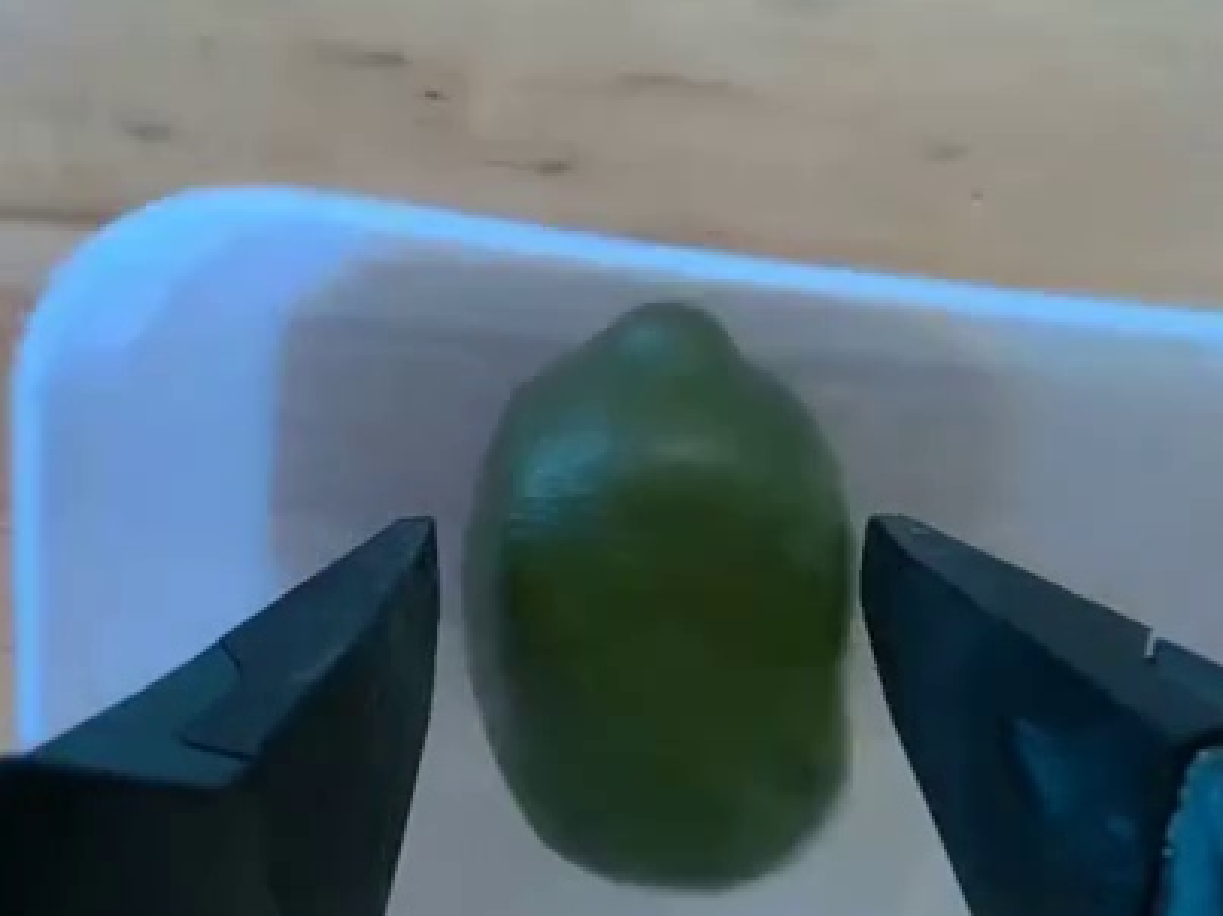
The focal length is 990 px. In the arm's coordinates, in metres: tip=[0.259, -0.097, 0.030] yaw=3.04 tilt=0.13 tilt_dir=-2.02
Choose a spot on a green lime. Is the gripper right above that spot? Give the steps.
Green lime: at (657, 586)
Going straight down, the gripper lands at: (674, 557)
Error right in the image ≈ -0.002 m
Error up in the image ≈ -0.001 m
Image right, in the arm's axes = (cos(yaw), sin(yaw)) = (cos(3.04), sin(3.04)) = (-0.995, 0.101)
Image up, in the arm's axes = (-sin(yaw), cos(yaw)) = (-0.101, -0.995)
Move = error right × image right + error up × image up = -0.002 × (-0.995, 0.101) + (-0.001) × (-0.101, -0.995) = (0.002, 0.001) m
Target = tip + move = (0.259, -0.097) + (0.002, 0.001) = (0.261, -0.096) m
Length of the move = √(0.002² + 0.001²) = 0.002 m
Lined up (within 0.02 m)? 0.002 < 0.02, so yes
